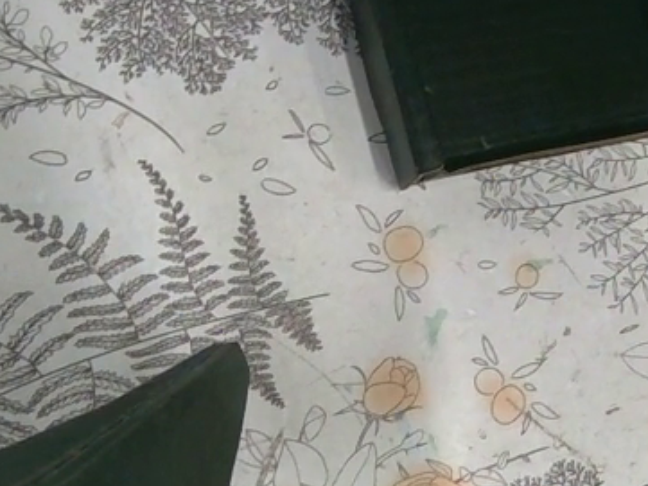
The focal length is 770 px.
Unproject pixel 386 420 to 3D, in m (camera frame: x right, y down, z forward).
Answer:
(0.019, 0.053, 0.230)

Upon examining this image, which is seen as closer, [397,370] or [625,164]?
[397,370]

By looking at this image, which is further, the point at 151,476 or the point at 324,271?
the point at 324,271

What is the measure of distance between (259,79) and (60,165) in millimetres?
59

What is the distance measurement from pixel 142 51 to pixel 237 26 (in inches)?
1.09

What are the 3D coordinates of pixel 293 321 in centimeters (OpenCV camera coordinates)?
(-0.8, 2.3, 22.8)

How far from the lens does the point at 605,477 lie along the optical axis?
9.49 inches

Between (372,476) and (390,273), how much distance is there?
0.198 feet

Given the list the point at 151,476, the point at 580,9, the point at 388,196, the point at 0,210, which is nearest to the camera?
the point at 151,476

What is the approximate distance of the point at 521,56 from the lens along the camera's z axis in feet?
0.83

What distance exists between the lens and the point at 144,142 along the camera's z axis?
228mm

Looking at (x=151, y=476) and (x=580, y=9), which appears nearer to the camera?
(x=151, y=476)

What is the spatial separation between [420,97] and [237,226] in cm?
6.4

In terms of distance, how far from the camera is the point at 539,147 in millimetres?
251

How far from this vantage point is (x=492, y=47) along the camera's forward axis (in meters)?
0.25

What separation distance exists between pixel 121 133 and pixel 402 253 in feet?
0.28

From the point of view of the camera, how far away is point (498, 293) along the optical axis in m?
0.24

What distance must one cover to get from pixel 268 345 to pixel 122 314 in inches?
1.54

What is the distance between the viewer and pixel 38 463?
0.318 ft

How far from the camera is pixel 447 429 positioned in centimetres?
23.3

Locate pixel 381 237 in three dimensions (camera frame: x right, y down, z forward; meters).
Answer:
(0.018, -0.002, 0.237)

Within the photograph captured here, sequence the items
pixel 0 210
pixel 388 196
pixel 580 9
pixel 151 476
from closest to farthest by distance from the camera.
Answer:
pixel 151 476 → pixel 0 210 → pixel 388 196 → pixel 580 9

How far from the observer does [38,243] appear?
0.22 meters
